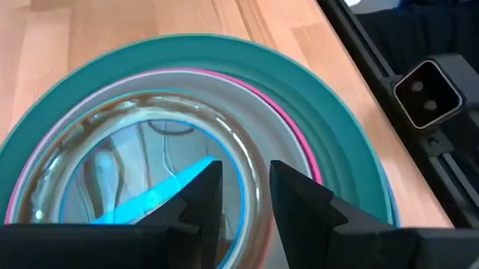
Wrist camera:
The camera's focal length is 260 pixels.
Along the approach direction, how far must the gripper still advance to reach the teal plate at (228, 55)? Measure in millimeters.
Roughly 137 mm
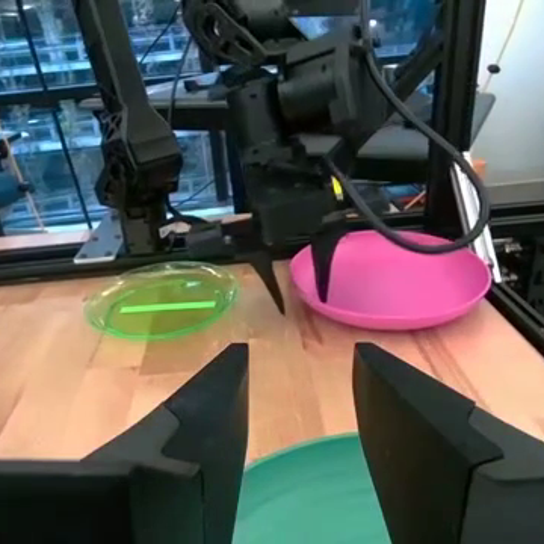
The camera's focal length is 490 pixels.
Along the approach direction, how far must the gripper still advance to reach the teal plate at (307, 497)? Measure in millimeters.
Roughly 114 mm
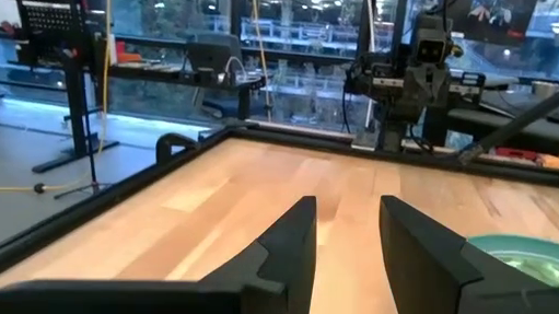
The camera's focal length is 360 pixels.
Along the approach direction, how far must the gripper still advance to reach the teal plate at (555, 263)? Measure in millimeters.
Roughly 212 mm
